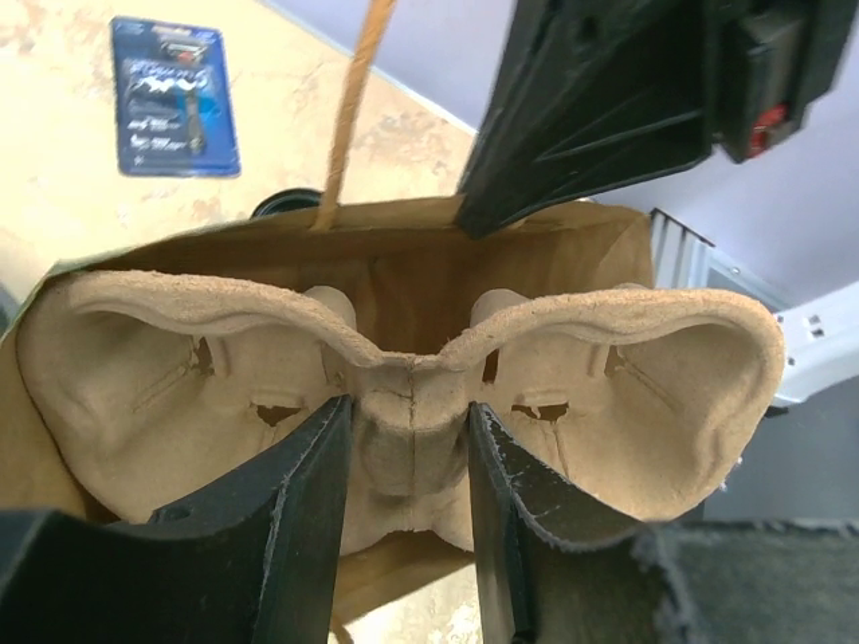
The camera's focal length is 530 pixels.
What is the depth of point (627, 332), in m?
0.13
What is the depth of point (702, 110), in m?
0.14
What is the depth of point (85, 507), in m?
0.16
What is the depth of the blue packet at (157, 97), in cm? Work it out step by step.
Real size ≈ 10.4 cm
Endpoints: (116, 100), (229, 94)
Apparent size = √((229 − 116)² + (100 − 94)²) = 113 px
Depth = focal length × real size / apparent size = 530 × 10.4 / 113 = 48.8 cm
